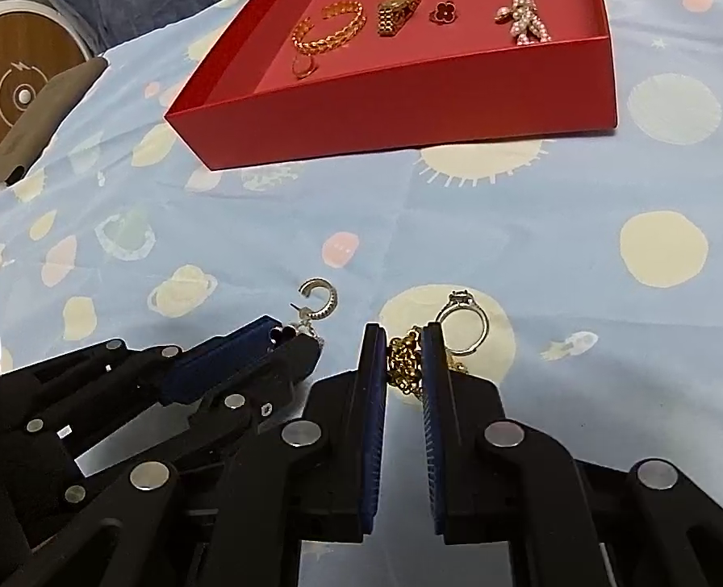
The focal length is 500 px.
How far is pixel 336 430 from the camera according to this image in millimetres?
88

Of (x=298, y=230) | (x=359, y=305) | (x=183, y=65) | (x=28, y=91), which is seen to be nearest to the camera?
(x=359, y=305)

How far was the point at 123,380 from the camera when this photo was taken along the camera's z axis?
0.167 meters

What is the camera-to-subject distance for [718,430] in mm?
123

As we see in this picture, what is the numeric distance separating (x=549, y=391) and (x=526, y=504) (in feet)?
0.325

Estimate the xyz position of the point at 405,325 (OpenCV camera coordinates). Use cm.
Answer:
(1.7, 1.2, 19.1)

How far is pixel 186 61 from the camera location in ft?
1.334

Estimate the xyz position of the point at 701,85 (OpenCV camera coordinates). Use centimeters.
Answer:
(16.3, -9.3, 18.1)

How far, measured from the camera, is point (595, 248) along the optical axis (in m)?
0.172

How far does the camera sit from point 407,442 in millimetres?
168

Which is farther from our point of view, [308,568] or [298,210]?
[298,210]

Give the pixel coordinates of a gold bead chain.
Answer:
(404, 364)

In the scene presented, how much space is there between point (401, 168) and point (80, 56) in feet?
4.139

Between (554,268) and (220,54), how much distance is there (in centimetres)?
25.1

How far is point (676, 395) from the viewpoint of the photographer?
0.135m

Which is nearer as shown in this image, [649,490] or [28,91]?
[649,490]

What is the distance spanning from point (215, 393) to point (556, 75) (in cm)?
17.4

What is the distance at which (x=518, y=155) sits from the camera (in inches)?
8.16
